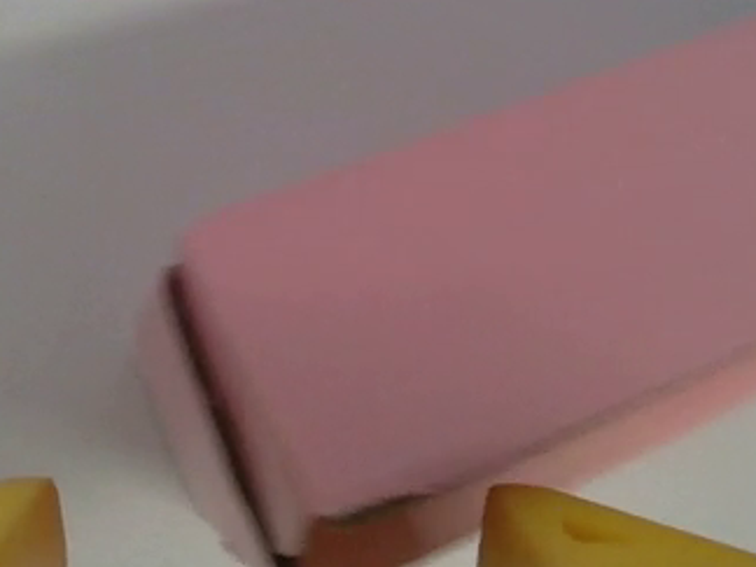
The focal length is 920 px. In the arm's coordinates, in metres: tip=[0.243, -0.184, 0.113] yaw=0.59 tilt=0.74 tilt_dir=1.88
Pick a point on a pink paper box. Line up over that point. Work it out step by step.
Pink paper box: at (533, 292)
Going straight down, the gripper lands at: (293, 528)
Error right in the image ≈ 0.029 m
Error up in the image ≈ 0.025 m
Image right, in the arm's axes = (cos(yaw), sin(yaw)) = (cos(0.59), sin(0.59)) = (0.831, 0.556)
Image up, in the arm's axes = (-sin(yaw), cos(yaw)) = (-0.556, 0.831)
Move = error right * image right + error up * image up = 0.029 * (0.831, 0.556) + 0.025 * (-0.556, 0.831) = (0.010, 0.037) m
Goal = tip + move = (0.243, -0.184) + (0.010, 0.037) = (0.253, -0.147) m
Distance to move = sqrt(0.010^2 + 0.037^2) = 0.038 m
Lined up before the move (within 0.02 m)? 0.038 >= 0.02, so no
